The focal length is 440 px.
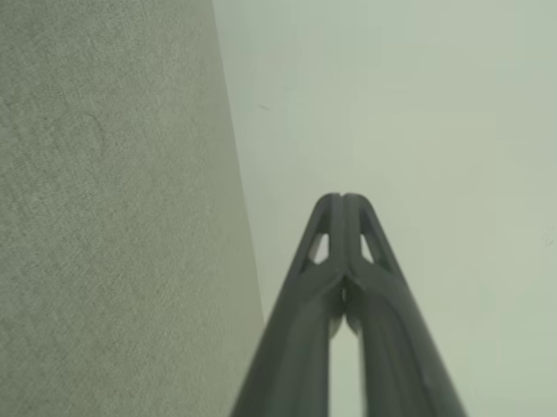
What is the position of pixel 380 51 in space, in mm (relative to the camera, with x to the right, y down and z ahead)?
(138, -211, 561)

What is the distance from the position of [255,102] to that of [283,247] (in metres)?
0.27

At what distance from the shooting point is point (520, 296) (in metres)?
0.70

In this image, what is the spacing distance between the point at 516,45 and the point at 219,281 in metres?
0.47

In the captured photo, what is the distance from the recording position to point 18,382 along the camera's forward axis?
0.590 ft

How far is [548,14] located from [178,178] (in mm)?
496

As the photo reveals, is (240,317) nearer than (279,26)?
Yes

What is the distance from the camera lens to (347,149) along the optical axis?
0.65 meters

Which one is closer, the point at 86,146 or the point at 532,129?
the point at 86,146

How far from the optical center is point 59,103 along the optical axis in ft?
0.61

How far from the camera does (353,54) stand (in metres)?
0.57

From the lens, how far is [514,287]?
691 mm

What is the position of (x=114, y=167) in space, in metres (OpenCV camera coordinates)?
(-0.082, -0.021, 0.228)

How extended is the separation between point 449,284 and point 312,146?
331mm

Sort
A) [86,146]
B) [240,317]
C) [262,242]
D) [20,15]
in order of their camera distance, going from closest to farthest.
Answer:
[20,15]
[86,146]
[240,317]
[262,242]

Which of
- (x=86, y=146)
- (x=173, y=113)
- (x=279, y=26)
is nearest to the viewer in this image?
(x=86, y=146)

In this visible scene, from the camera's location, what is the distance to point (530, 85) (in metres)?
0.54

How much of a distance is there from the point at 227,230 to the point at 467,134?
0.38 metres

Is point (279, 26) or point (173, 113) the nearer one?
point (173, 113)

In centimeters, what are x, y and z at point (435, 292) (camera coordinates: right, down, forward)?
(28.0, 14.9, 74.1)

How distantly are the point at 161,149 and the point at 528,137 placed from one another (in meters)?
0.53

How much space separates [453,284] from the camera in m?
0.71

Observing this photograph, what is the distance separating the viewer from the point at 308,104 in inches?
24.54
